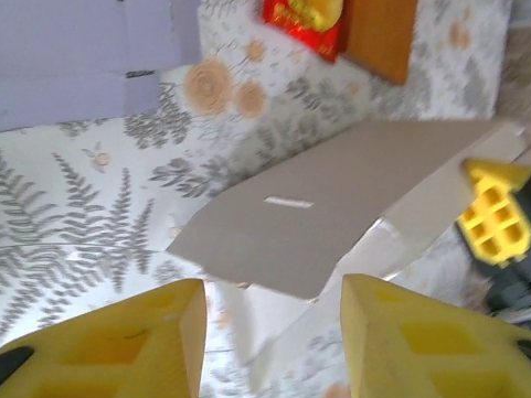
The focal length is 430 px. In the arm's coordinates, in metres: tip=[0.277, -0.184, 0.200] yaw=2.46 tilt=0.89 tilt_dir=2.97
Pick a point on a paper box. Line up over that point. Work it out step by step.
Paper box: pixel (362, 201)
Going straight down, the gripper lands at: (10, 196)
Error right in the image ≈ 0.138 m
Error up in the image ≈ -0.009 m
Image right, in the arm's axes = (cos(yaw), sin(yaw)) = (cos(2.46), sin(2.46)) = (-0.777, 0.630)
Image up, in the arm's axes = (-sin(yaw), cos(yaw)) = (-0.630, -0.777)
Move = error right × image right + error up × image up = 0.138 × (-0.777, 0.630) + (-0.009) × (-0.630, -0.777) = (-0.102, 0.094) m
Target = tip + move = (0.277, -0.184) + (-0.102, 0.094) = (0.175, -0.090) m
Distance to move = √((-0.102)² + 0.094²) = 0.139 m
Lined up before moving (within 0.02 m)? 0.139 ≥ 0.02, so no
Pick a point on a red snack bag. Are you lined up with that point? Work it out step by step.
Red snack bag: pixel (303, 2)
Going straight down, the gripper lands at: (10, 196)
Error right in the image ≈ 0.214 m
Error up in the image ≈ 0.130 m
Image right, in the arm's axes = (cos(yaw), sin(yaw)) = (cos(2.46), sin(2.46)) = (-0.777, 0.630)
Image up, in the arm's axes = (-sin(yaw), cos(yaw)) = (-0.630, -0.777)
Move = error right × image right + error up × image up = 0.214 × (-0.777, 0.630) + 0.130 × (-0.630, -0.777) = (-0.248, 0.034) m
Target = tip + move = (0.277, -0.184) + (-0.248, 0.034) = (0.029, -0.150) m
Distance to move = √((-0.248)² + 0.034²) = 0.250 m
Lined up (within 0.02 m)? 0.250 ≥ 0.02, so no
